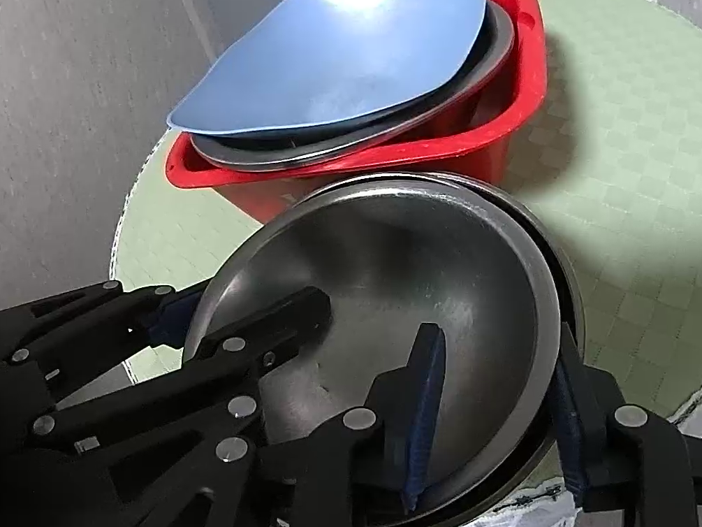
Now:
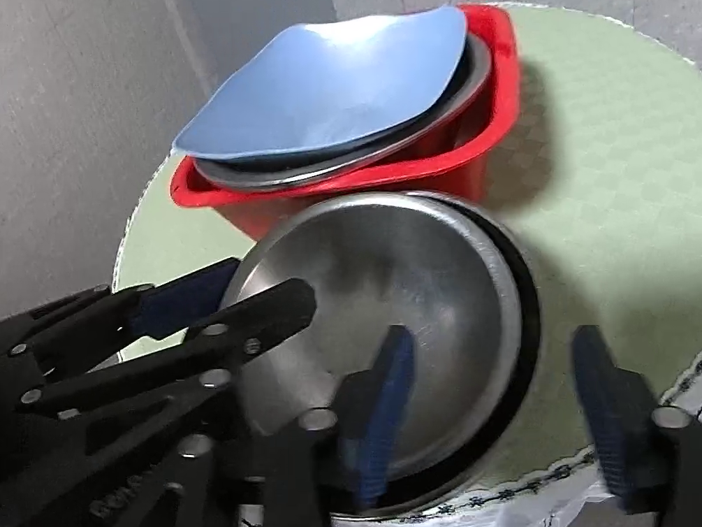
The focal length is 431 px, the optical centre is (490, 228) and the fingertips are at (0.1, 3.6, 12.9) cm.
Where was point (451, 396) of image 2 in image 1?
[481, 396]
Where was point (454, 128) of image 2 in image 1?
[473, 104]
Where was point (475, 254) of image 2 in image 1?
[504, 245]
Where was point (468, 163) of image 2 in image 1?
[491, 144]
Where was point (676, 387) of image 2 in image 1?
out of view
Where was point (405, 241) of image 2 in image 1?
[426, 230]
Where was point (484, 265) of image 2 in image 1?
[515, 256]
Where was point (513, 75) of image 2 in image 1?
[538, 47]
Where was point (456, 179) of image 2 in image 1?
[477, 160]
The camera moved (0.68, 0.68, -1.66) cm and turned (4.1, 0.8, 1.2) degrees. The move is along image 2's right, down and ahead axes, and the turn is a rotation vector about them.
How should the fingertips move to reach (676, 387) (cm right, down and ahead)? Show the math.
In image 1: out of view, so can't triangulate
Depth by eye ≈ 17.1 cm
Right of the camera ≈ 8.4 cm
Down from the camera ≈ 7.1 cm
Offset = (right, down, depth) − fingertips = (8.4, 7.1, 17.1) − (0.1, 3.6, 12.9) = (8.3, 3.5, 4.2) cm
Between the fingers? no
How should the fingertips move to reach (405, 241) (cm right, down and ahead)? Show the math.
In image 1: (426, 230)
Lens distortion: small
With the camera's turn undone = (426, 230) rotated by (-4.1, -0.8, -1.2) degrees = (420, 262)
Parallax in y = 262 − 241 = 21 px
Pixels from centre = 262 − 228 = 34 px
Depth = (focal length × move down − pixels from centre × move ahead) / parallax = (431 × 0.68 − 34 × (-1.66)) / 21 = (293.08 − (-56.44)) / 21 = 349.52 / 21 = 16.6 cm
Right of the camera = (x − centre x) × depth / focal length = (405 − 490) × 16.6 / 431 = -3.3 cm
Down from the camera = (y − centre y) × depth / focal length = (241 − 228) × 16.6 / 431 = 0.5 cm
Offset = (right, down, depth) − fingertips = (-3.3, 0.5, 16.6) − (0.1, 3.6, 12.9) = (-3.4, -3.1, 3.7) cm
Between the fingers? no
